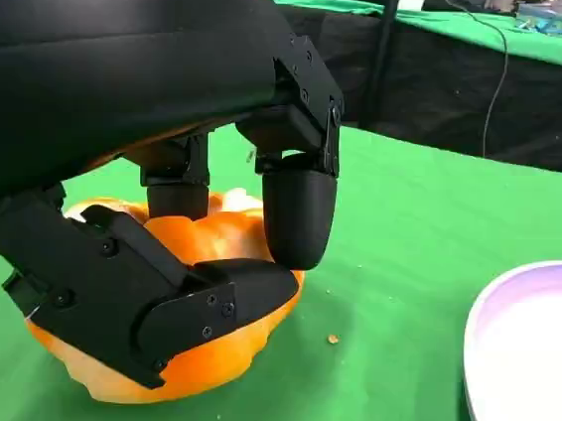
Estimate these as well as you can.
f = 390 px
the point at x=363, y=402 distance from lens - 15cm
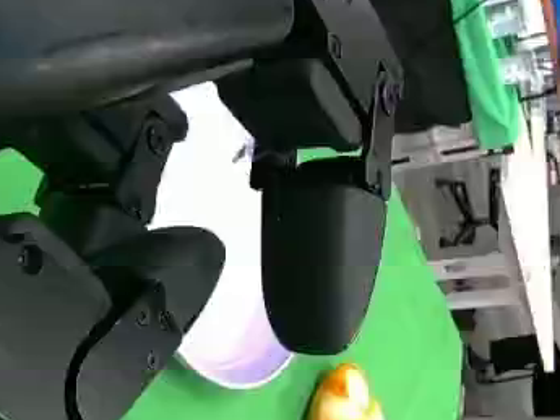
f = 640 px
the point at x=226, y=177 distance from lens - 42cm
